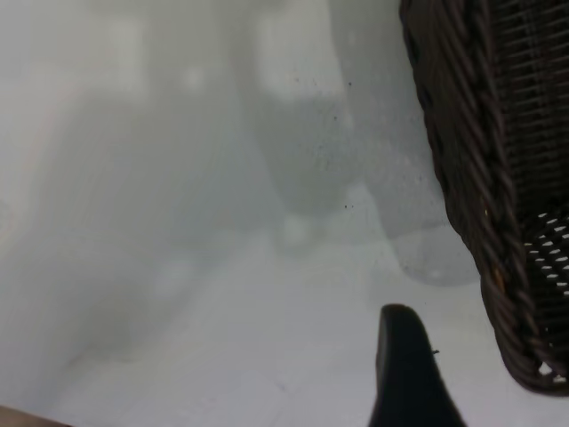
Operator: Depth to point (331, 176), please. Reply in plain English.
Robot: Looking through the camera, point (331, 176) is about 28.1 centimetres away.
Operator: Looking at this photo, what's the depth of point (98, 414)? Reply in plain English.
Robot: The estimated depth of point (98, 414) from the camera is 29.3 centimetres.
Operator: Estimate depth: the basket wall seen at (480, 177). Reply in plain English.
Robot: Relative to the camera, the basket wall seen at (480, 177) sits at a depth of 18.5 centimetres.
